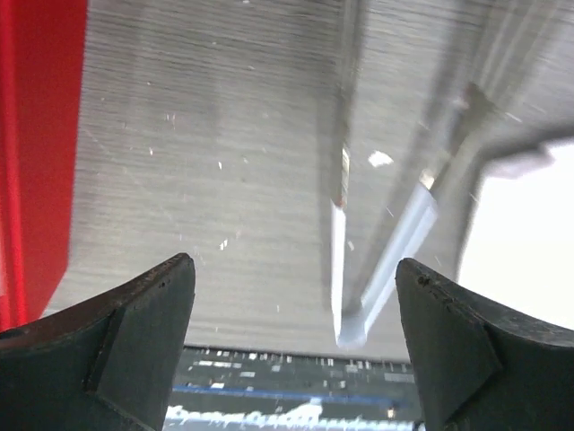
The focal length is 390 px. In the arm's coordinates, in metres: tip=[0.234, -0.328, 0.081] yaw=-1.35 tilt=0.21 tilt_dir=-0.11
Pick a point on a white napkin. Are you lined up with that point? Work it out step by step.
White napkin: pixel (573, 247)
Where the gripper would land: (286, 168)
Gap right in the image ≈ 0.163 m
Gap up in the image ≈ -0.045 m
Image right, in the arm's axes = (cos(yaw), sin(yaw)) = (cos(-1.35), sin(-1.35)) = (0.219, -0.976)
Image up, in the arm's axes = (-sin(yaw), cos(yaw)) = (0.976, 0.219)
Move = gap right × image right + gap up × image up = 0.163 × (0.219, -0.976) + (-0.045) × (0.976, 0.219) = (-0.008, -0.169) m
New position = tip + move = (0.234, -0.328) + (-0.008, -0.169) = (0.226, -0.497) m
Distance to move = √((-0.008)² + (-0.169)²) = 0.169 m
Lined up (within 0.02 m)? 0.169 ≥ 0.02, so no
